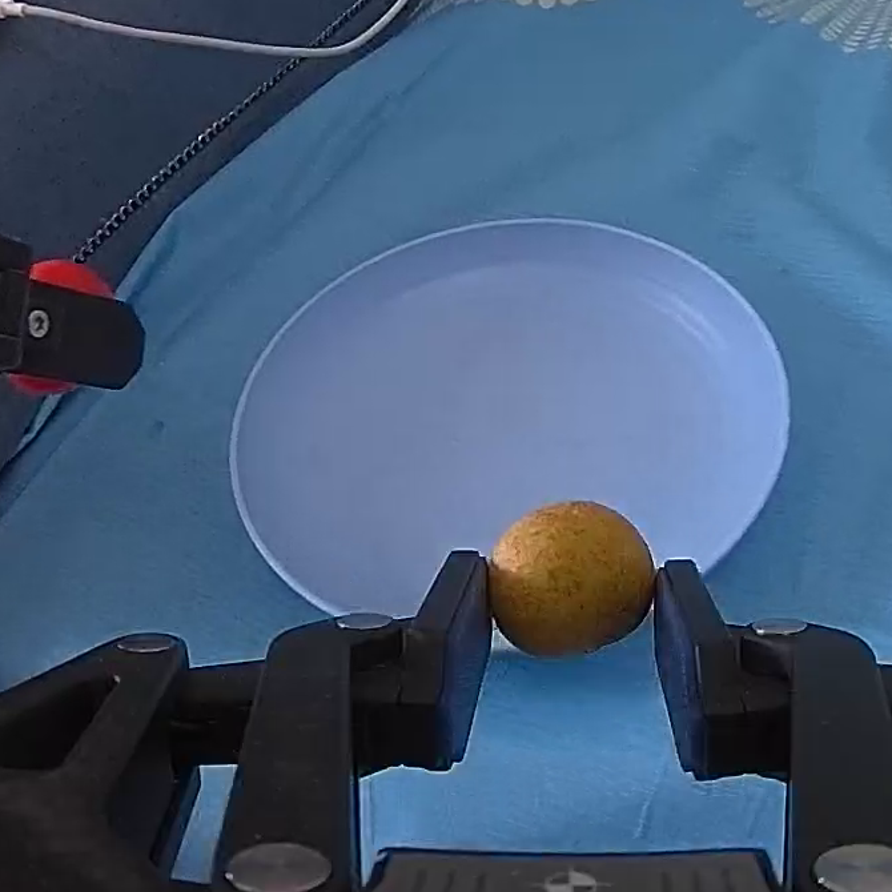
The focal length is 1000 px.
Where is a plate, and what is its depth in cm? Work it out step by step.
Pixel: (477, 376)
Edges: (231, 450), (781, 368)
Size in the image = sqrt((781 - 231)^2 + (450 - 368)^2) = 556 px
Physical size: about 19.8 cm
Depth = focal length * physical size / size in the image = 1000 * 19.8 / 556 = 35.6 cm
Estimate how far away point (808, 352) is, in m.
0.380
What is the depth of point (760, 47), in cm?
51.8
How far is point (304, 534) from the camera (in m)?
0.328
